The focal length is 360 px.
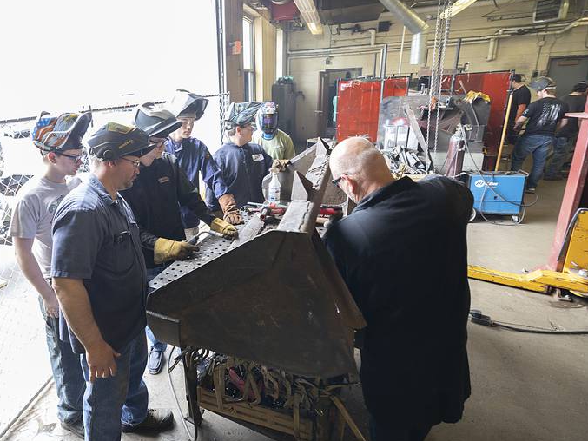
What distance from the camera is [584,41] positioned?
8600 mm

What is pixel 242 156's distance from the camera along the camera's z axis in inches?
114

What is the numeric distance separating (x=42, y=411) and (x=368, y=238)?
6.96 feet

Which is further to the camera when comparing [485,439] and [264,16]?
[264,16]

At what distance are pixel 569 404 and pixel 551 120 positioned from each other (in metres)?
5.13

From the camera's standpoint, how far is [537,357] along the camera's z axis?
250cm

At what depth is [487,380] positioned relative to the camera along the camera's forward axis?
2283 mm

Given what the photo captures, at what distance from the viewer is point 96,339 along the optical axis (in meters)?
1.25

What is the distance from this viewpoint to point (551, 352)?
101 inches

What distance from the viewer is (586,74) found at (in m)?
8.89

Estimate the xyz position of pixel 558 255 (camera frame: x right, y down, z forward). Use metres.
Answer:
(2.34, 0.31, 3.27)

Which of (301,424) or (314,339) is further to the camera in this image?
(301,424)

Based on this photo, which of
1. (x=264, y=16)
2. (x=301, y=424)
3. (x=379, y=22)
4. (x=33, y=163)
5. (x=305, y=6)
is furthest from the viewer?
(x=379, y=22)

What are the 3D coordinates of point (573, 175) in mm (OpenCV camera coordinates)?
(2409, -385, 3202)

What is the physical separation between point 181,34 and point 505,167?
22.4 feet

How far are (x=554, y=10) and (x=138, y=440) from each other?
35.4 feet

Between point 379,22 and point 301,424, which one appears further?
point 379,22

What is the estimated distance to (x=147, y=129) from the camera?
1814 mm

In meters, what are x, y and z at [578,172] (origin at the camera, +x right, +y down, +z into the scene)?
(2.38, -0.40, 3.11)

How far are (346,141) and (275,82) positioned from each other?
9110 mm

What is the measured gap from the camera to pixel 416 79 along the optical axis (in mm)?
6956

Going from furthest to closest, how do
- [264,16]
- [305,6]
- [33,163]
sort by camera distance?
[264,16]
[305,6]
[33,163]

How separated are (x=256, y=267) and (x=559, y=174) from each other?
9.03 m
